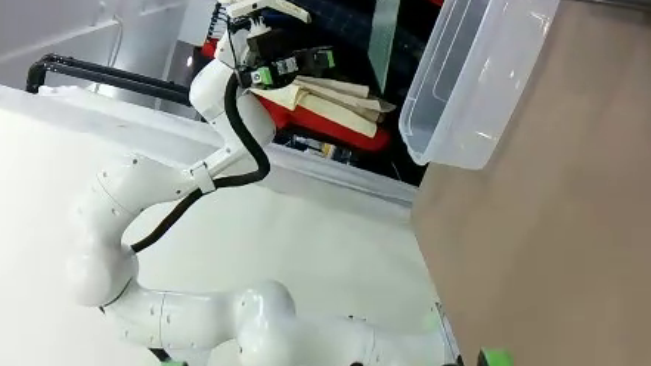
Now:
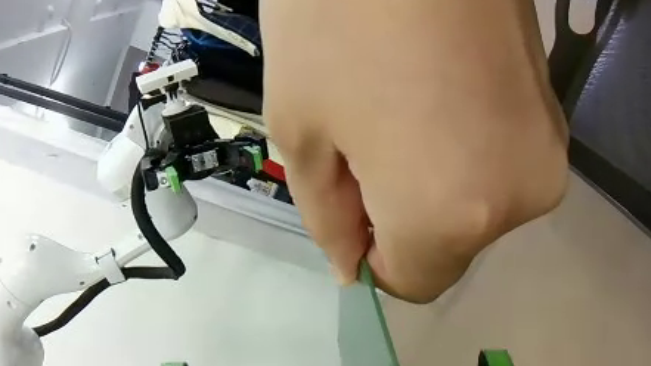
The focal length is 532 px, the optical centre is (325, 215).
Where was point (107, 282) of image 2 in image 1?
[200, 192]
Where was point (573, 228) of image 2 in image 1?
[579, 77]
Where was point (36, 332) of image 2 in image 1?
[132, 248]
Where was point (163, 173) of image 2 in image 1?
[256, 72]
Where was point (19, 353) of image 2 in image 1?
[120, 257]
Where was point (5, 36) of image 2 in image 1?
[62, 29]
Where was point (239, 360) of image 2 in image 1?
[305, 310]
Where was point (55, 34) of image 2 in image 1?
[107, 28]
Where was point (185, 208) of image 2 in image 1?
[266, 122]
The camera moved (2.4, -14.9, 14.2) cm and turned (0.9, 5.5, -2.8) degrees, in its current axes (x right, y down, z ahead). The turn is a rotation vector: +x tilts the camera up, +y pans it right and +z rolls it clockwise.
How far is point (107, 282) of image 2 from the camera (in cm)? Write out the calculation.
Match in image 1: (200, 192)
Lens distortion: too large to triangulate
Estimated depth ≈ 80.2 cm
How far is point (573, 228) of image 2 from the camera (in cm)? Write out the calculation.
Match in image 1: (579, 77)
Lens distortion: too large to triangulate
Estimated depth ≈ 44.2 cm
